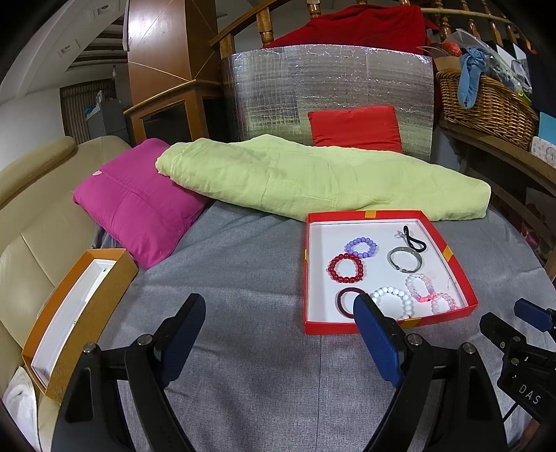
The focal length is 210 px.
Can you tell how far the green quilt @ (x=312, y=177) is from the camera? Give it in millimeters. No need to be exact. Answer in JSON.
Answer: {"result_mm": 462}
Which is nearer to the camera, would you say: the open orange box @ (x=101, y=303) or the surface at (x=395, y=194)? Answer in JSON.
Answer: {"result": "open orange box @ (x=101, y=303)"}
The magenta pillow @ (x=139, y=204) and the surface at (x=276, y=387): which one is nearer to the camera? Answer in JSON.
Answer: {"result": "surface at (x=276, y=387)"}
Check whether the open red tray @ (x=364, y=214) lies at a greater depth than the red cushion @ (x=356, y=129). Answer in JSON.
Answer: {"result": false}
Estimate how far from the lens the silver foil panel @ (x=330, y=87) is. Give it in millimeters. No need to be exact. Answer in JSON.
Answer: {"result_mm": 764}
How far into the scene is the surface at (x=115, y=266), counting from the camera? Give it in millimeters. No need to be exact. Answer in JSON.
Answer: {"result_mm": 335}
